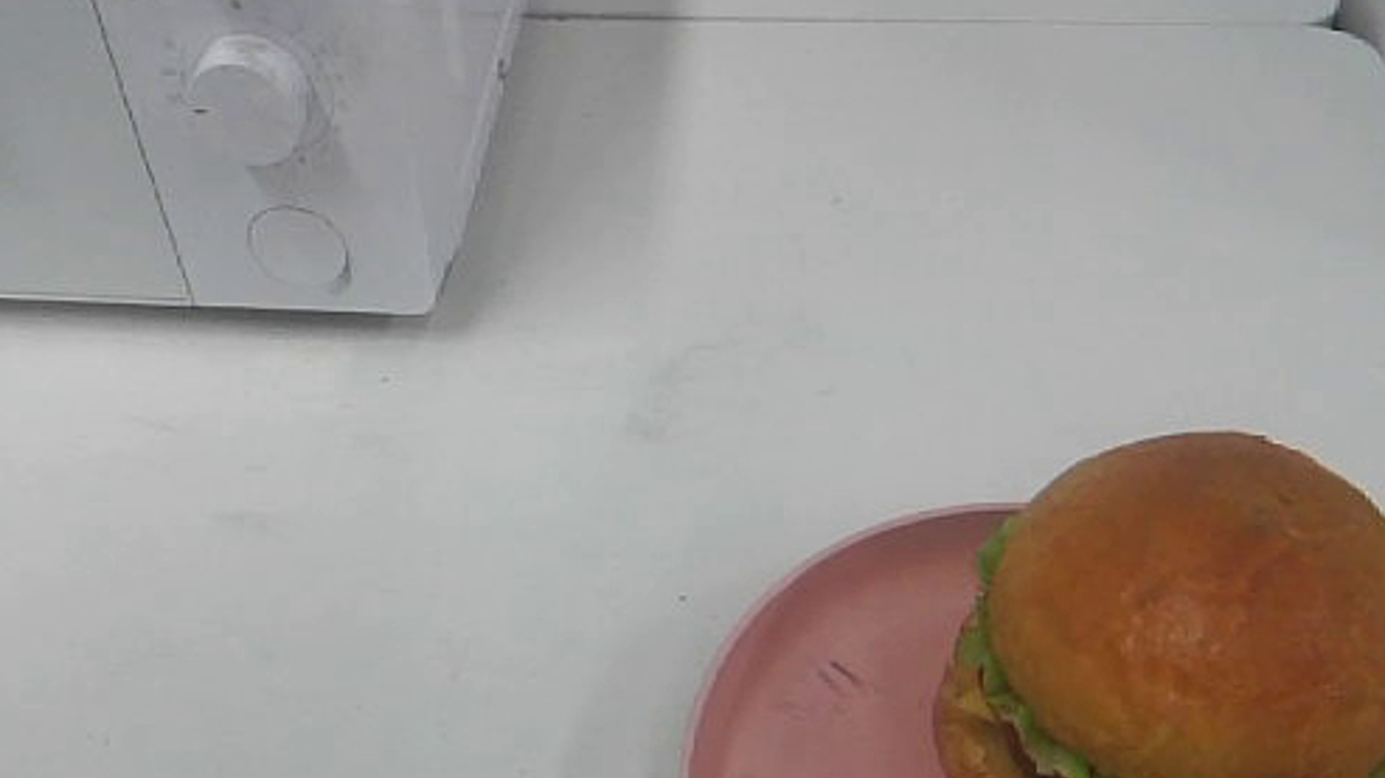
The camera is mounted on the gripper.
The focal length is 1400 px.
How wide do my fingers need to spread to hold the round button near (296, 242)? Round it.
Approx. 3 centimetres
